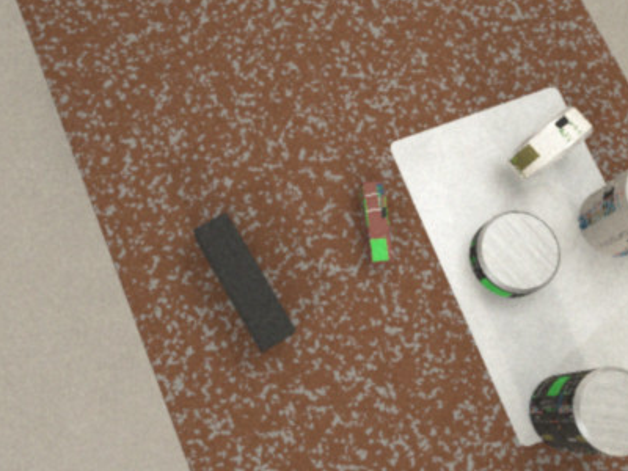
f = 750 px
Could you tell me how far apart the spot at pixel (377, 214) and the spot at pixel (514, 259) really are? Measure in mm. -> 142 millimeters.
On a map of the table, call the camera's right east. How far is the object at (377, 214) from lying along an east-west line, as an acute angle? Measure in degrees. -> 84°.
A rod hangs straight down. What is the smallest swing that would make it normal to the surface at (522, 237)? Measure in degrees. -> 0°.
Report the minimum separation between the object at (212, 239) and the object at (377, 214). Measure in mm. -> 103 millimeters.
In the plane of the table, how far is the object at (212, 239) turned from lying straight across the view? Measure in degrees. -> 59°.
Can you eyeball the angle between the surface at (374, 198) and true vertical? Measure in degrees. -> 89°.
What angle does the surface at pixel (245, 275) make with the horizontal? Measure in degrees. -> 0°.
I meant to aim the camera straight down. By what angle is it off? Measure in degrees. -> 15°.
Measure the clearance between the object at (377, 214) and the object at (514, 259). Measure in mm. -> 82 millimeters.
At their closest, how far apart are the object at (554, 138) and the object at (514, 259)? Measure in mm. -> 32 millimeters.
